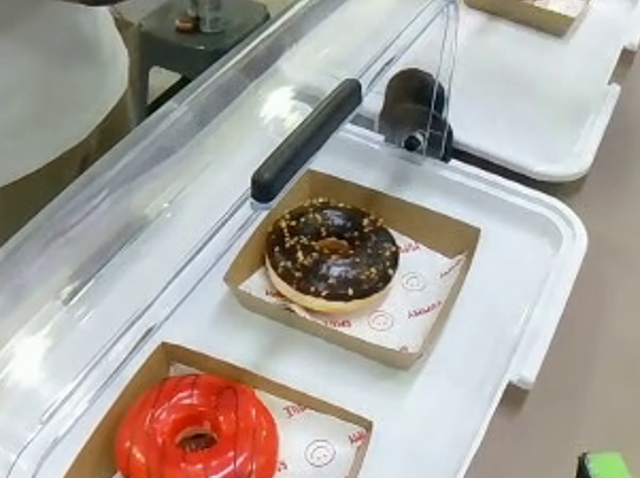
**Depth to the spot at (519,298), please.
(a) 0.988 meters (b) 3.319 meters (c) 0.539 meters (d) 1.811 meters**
c

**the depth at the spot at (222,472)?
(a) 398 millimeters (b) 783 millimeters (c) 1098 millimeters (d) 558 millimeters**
a

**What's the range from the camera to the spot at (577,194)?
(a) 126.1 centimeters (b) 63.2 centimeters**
b

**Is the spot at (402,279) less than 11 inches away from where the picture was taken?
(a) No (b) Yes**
a

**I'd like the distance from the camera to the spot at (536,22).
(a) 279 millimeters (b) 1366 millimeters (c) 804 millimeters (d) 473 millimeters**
c

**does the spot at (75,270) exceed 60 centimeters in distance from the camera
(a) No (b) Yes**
a

